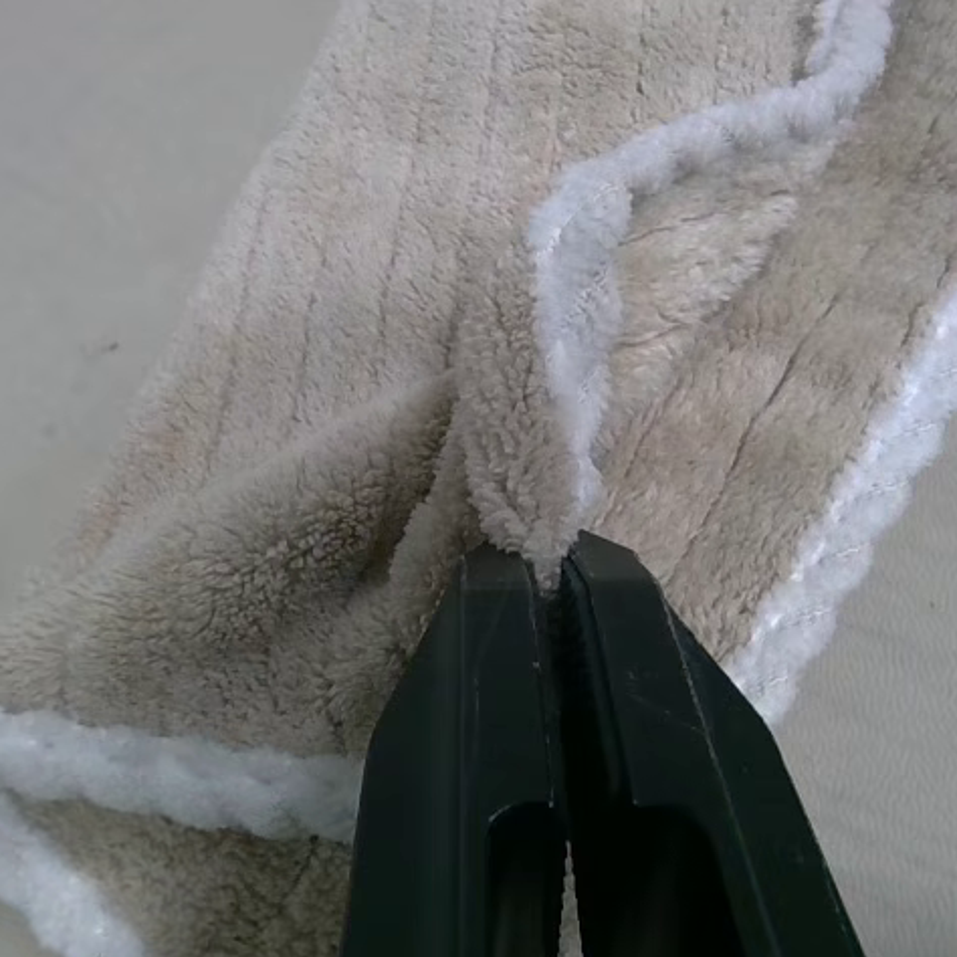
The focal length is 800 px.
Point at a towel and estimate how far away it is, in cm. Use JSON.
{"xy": [651, 273], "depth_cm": 10.8}
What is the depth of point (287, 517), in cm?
9.8
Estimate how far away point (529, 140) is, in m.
0.123
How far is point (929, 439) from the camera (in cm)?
10.5
